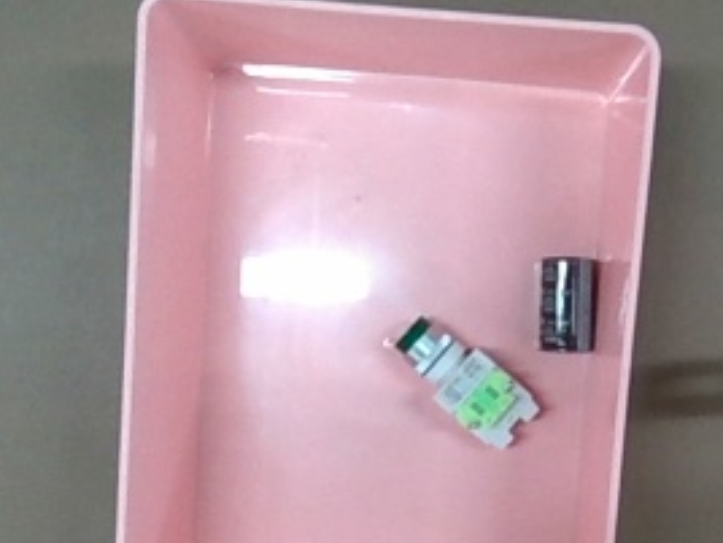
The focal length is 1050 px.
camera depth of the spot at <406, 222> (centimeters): 59.8
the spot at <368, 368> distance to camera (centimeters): 59.7
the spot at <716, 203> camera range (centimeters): 58.4
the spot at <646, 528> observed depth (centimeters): 58.0
